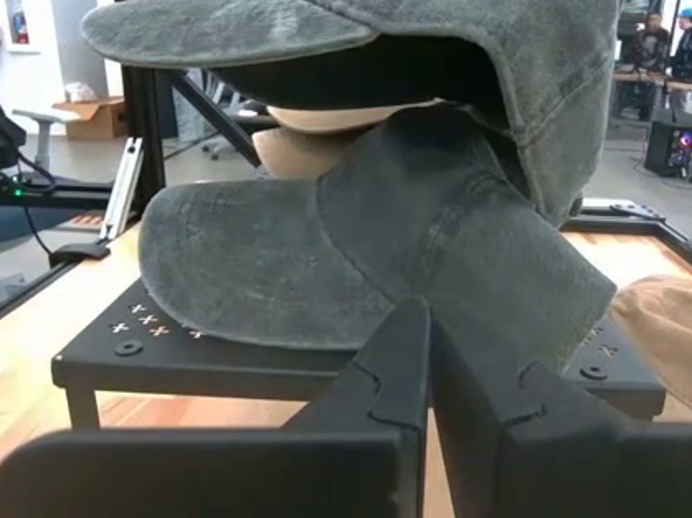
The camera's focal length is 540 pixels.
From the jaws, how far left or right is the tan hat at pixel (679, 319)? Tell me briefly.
From here, 21.0 centimeters to the right.

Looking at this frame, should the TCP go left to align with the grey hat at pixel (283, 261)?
yes

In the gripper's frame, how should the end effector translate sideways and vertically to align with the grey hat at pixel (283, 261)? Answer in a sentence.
You'd move 4.9 centimeters to the left and 3.3 centimeters down.

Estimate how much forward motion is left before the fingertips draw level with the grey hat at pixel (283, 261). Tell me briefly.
9.9 centimeters forward.

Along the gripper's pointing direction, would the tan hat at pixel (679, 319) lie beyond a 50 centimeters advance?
no

